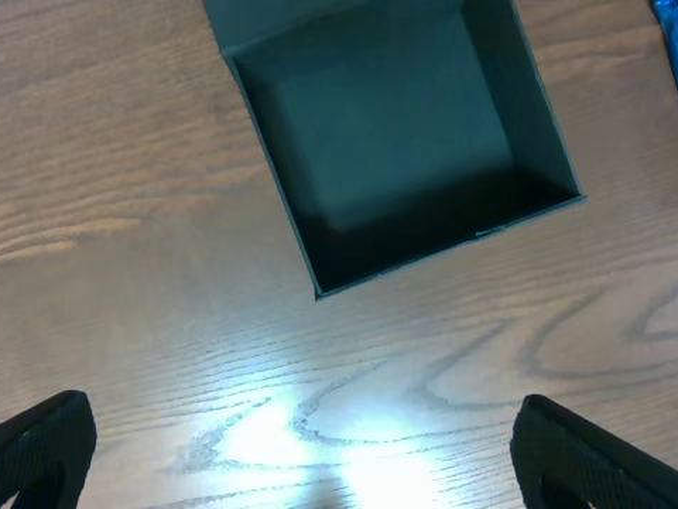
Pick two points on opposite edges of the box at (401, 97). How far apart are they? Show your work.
Actual size: about 21.1 cm
Opposite edges: (264, 148), (531, 51)
Size in the image = sqrt((531 - 264)^2 + (148 - 51)^2) = 284 px
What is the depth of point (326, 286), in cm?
33.1
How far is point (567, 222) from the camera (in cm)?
39.1
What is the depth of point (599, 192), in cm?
38.9
